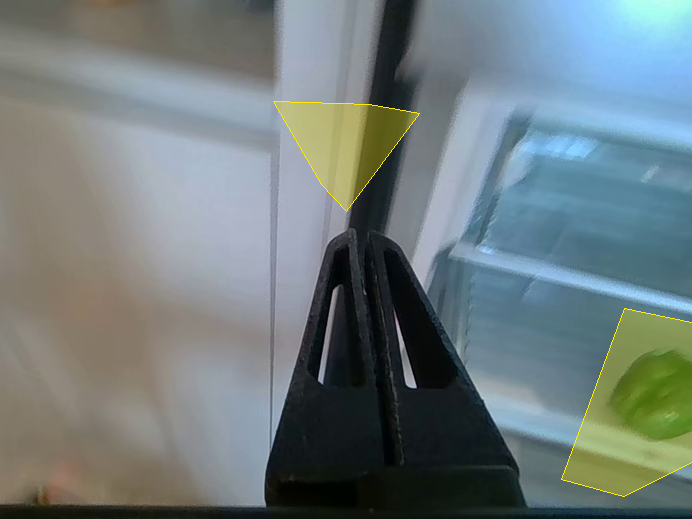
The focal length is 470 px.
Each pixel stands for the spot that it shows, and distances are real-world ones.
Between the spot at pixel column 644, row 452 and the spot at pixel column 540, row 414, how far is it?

98 mm

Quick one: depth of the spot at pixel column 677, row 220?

453 mm

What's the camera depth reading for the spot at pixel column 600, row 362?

504 mm

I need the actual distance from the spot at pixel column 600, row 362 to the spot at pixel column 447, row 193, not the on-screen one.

252 mm

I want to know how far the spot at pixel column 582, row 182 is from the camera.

438 mm

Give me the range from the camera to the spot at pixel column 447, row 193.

443 mm

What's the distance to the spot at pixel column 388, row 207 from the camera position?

447 mm

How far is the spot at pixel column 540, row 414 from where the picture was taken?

477 mm

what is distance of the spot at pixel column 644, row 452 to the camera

457 mm

